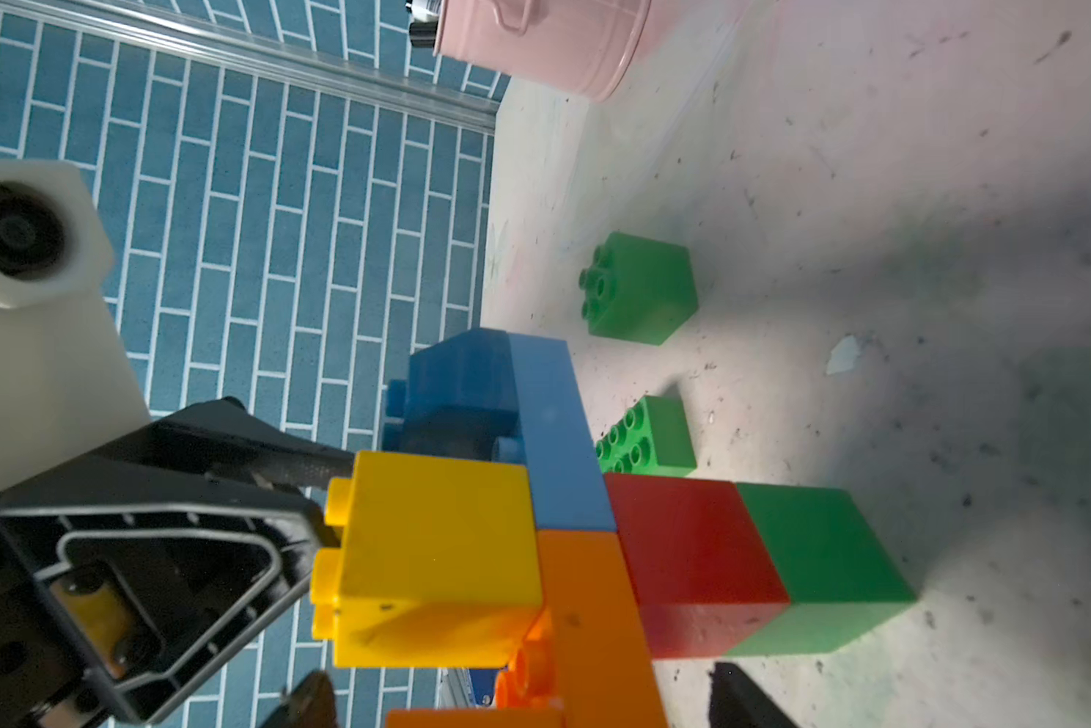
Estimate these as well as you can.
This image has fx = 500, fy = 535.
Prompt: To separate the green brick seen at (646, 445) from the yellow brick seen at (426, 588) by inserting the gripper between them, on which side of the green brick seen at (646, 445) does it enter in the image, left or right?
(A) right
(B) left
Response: B

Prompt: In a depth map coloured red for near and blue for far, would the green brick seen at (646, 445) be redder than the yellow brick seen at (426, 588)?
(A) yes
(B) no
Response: B

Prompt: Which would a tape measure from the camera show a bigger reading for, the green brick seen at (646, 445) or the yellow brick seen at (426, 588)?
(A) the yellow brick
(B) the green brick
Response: B

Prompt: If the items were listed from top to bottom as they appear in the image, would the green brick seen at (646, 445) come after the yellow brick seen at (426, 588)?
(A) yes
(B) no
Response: B

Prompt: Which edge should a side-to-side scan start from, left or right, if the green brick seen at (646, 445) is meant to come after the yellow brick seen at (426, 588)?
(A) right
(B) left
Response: B

